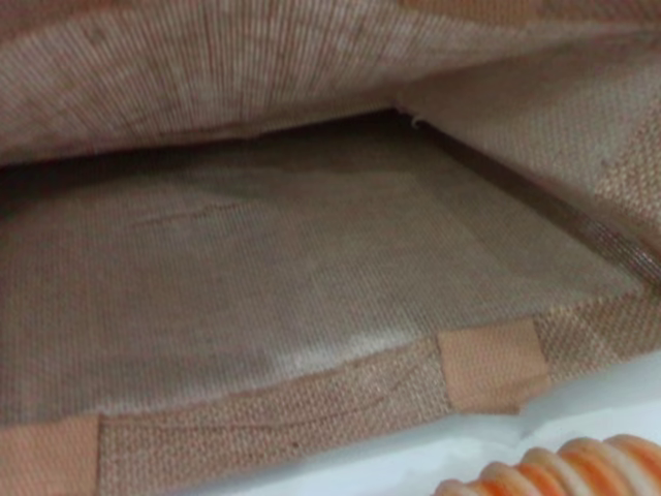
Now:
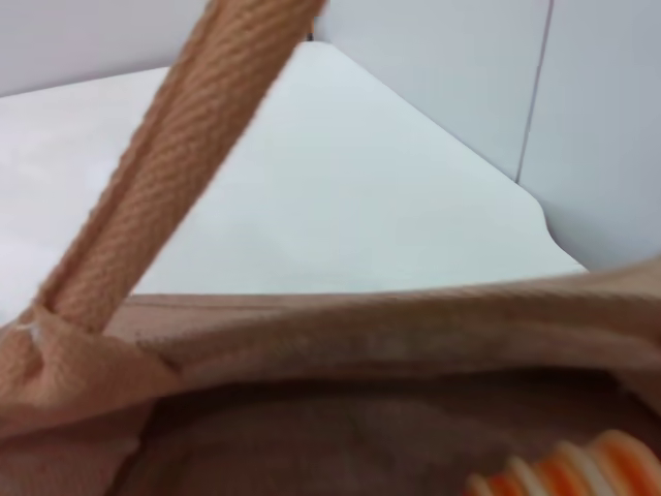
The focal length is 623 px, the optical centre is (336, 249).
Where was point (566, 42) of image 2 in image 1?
out of view
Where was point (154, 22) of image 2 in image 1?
out of view
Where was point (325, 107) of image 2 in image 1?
out of view
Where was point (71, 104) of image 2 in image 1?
out of view
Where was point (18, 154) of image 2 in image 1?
out of view
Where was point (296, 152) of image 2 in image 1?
out of view
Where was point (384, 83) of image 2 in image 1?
out of view
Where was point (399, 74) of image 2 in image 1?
out of view
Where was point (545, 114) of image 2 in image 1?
out of view
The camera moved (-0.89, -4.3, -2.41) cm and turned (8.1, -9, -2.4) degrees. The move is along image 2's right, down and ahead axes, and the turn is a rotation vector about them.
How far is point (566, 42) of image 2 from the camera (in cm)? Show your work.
In image 1: out of view, so can't triangulate
Depth ~ 40.7 cm
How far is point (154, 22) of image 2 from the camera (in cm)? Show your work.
In image 1: out of view, so can't triangulate
Depth ~ 68.1 cm
